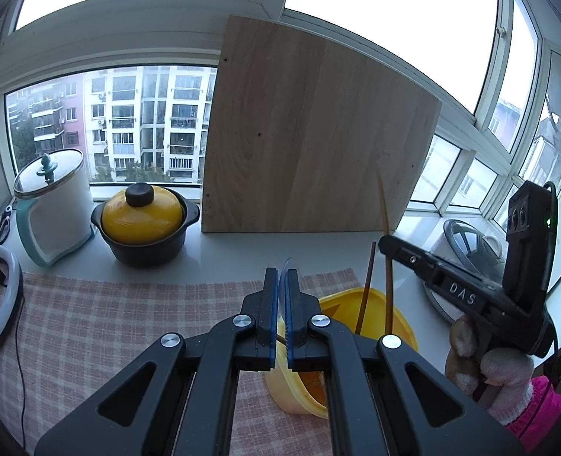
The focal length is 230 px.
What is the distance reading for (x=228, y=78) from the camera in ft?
0.997

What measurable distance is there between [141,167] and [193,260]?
10.80 inches

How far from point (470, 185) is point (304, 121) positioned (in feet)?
3.873

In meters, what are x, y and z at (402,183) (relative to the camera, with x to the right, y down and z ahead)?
(0.329, -0.117, 0.548)

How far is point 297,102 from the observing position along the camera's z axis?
0.359 m

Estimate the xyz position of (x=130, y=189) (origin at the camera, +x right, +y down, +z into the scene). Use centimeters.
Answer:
(-23.9, -5.8, 30.7)

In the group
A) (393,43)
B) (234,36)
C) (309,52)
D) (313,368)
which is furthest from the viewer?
(393,43)

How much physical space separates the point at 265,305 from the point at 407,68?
66.7 cm

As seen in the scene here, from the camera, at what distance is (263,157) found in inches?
15.83

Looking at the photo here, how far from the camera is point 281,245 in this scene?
0.482 metres

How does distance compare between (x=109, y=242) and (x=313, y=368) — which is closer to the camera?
(x=313, y=368)

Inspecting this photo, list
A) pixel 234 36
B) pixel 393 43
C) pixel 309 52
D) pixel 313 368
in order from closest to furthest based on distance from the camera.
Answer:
pixel 313 368, pixel 234 36, pixel 309 52, pixel 393 43

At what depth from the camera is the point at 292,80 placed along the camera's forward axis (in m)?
0.333

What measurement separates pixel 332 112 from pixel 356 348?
1.376 feet

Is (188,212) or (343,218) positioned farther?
(343,218)

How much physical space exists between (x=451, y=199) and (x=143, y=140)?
115.2 centimetres

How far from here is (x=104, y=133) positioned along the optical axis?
373mm

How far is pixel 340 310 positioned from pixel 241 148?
30.3cm

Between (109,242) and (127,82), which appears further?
(127,82)

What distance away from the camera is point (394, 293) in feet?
1.446

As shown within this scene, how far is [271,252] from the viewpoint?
459mm

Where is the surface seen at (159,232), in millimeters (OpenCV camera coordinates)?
(-185, 8, 317)

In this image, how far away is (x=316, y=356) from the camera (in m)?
0.066
